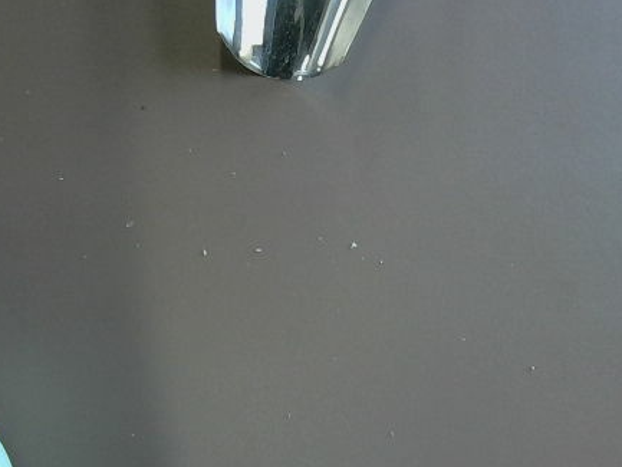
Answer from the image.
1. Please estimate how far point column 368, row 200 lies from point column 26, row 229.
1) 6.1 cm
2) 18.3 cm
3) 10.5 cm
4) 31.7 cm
2
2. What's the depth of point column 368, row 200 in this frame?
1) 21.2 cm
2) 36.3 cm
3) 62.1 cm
2
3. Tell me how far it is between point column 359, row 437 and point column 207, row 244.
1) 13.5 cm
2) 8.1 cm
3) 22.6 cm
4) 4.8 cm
1
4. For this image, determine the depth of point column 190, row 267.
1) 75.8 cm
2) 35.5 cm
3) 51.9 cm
2
